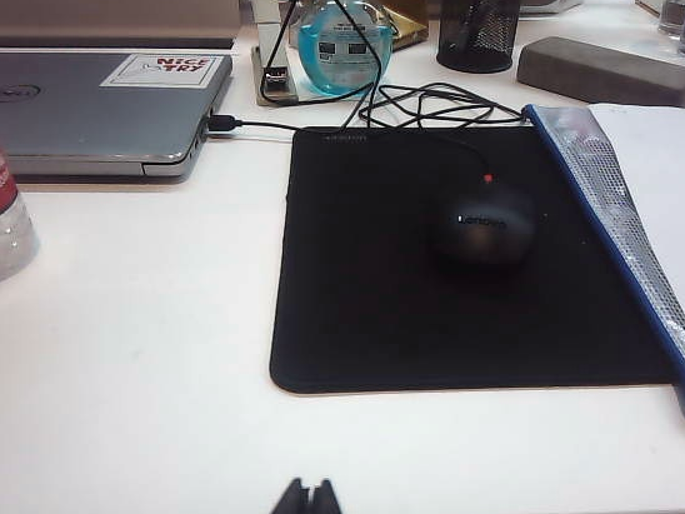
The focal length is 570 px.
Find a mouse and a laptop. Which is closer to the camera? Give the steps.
Mouse: at (481, 226), depth: about 32.1 cm
Laptop: at (90, 115), depth: about 44.5 cm
Depths: 32.1 < 44.5
Closer: mouse
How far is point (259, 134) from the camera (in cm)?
47.7
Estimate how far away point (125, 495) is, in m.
0.22
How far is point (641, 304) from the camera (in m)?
0.30
